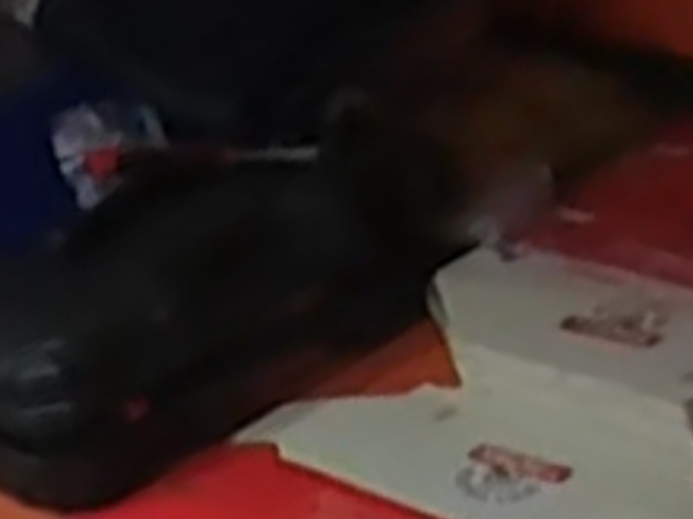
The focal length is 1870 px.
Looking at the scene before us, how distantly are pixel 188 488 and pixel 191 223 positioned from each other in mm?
158

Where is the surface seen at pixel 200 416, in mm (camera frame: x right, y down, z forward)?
(-84, 90, 1085)

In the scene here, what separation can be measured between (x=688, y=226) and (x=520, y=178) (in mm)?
111

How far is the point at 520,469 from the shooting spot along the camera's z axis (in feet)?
3.35

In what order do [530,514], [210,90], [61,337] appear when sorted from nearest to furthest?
1. [530,514]
2. [61,337]
3. [210,90]

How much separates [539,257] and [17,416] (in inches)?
14.25

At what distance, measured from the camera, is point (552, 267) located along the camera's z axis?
118.7 centimetres

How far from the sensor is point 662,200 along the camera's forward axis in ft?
3.97

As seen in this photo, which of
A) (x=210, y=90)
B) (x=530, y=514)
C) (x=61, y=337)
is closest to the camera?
(x=530, y=514)

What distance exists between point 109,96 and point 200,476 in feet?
1.03

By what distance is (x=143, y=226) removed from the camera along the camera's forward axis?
1095 millimetres

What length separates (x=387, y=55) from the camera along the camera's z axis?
3.948 ft

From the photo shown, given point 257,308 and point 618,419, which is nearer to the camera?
point 618,419

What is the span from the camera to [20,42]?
1.29 m

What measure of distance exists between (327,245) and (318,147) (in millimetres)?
64

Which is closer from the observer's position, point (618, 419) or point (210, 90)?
point (618, 419)

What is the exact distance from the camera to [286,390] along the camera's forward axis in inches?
45.16

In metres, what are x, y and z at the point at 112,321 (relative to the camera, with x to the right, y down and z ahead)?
(-0.133, 0.035, 1.062)

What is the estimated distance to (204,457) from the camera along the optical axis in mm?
1094

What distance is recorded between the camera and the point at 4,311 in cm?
105.5

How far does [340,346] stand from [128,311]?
0.17m

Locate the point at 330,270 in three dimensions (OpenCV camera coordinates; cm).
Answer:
(-1.0, 0.7, 118.4)
